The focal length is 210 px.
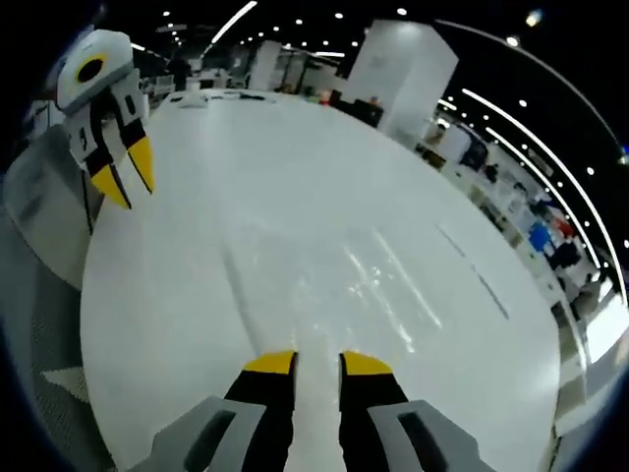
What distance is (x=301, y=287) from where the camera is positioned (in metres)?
0.20

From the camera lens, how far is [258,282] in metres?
0.19

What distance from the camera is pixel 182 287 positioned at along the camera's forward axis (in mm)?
155

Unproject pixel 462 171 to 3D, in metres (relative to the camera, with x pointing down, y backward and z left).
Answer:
(-0.816, -1.638, -1.521)

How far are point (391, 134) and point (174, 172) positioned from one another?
2562 millimetres

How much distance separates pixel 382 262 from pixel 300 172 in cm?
21.4

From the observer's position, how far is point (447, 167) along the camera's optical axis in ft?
5.60

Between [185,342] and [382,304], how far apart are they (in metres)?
0.19

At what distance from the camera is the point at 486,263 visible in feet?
1.25

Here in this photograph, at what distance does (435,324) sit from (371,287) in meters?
0.10

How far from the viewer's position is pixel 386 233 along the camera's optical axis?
306 millimetres

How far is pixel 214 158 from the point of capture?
313mm

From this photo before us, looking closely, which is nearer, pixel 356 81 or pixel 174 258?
pixel 174 258

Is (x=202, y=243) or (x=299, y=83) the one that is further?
(x=299, y=83)

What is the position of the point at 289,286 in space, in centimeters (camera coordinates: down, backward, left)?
(3.4, -19.3, 2.4)

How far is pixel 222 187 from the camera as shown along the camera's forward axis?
26.3 centimetres

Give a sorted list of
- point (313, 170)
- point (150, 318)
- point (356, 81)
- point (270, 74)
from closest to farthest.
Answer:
point (150, 318), point (313, 170), point (356, 81), point (270, 74)

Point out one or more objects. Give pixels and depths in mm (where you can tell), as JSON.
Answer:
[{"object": "bag", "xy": [388, 281], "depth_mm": 237}, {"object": "white pillar", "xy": [404, 69]}]
